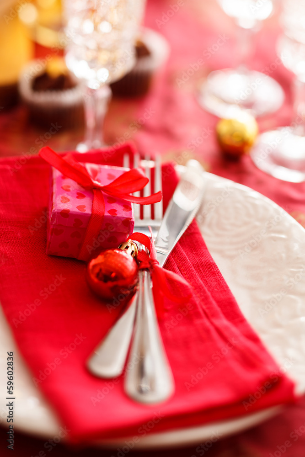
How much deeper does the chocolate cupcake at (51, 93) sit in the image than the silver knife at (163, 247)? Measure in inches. Approx. 6.4 inches.
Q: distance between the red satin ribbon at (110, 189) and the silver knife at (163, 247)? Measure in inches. Approx. 2.0 inches.
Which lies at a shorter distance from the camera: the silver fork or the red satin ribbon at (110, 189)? The silver fork.
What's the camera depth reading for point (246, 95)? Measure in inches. Approx. 28.8 inches.
